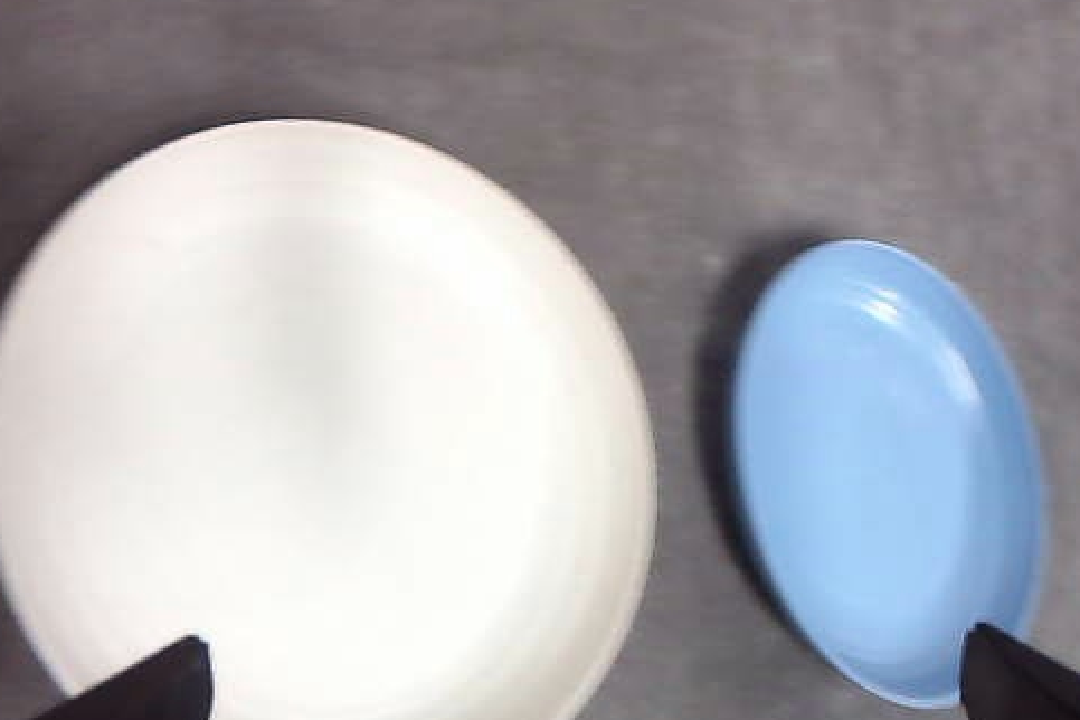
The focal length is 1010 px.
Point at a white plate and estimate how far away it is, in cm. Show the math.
Location: (316, 466)
Endpoints: (38, 249), (598, 684)
Span in pixels = sqrt((598 - 38)^2 + (684 - 249)^2) = 709 px
True span ≈ 20.8 cm
Depth = focal length * true span / span in pixels = 1010 * 20.8 / 709 = 29.6 cm
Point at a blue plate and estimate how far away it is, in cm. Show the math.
Location: (884, 470)
Endpoints: (853, 240), (920, 708)
Span in pixels = sqrt((920 - 853)^2 + (708 - 240)^2) = 473 px
True span ≈ 19.8 cm
Depth = focal length * true span / span in pixels = 1010 * 19.8 / 473 = 42.3 cm
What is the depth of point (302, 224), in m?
0.32
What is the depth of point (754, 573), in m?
0.41
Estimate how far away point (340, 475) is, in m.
0.32
